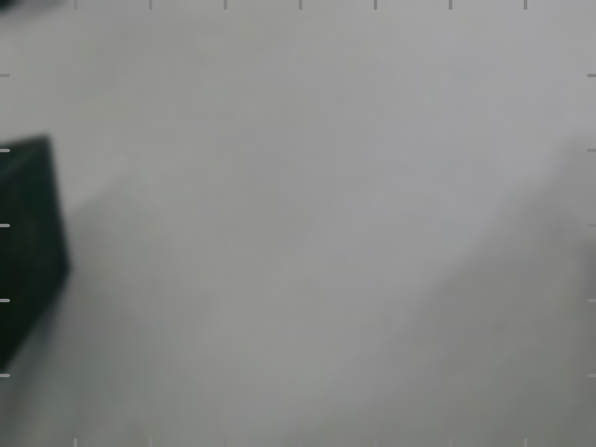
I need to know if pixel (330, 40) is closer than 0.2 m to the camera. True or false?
true

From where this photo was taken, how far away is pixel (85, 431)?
approx. 0.092 m

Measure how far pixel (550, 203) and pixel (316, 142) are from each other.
approx. 0.043 m

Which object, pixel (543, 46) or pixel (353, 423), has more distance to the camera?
pixel (543, 46)

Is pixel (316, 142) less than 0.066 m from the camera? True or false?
false

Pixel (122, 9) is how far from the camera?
approx. 0.119 m

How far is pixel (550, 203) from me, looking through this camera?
approx. 0.107 m

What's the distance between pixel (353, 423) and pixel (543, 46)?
approx. 0.081 m

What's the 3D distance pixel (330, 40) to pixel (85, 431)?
approx. 0.081 m

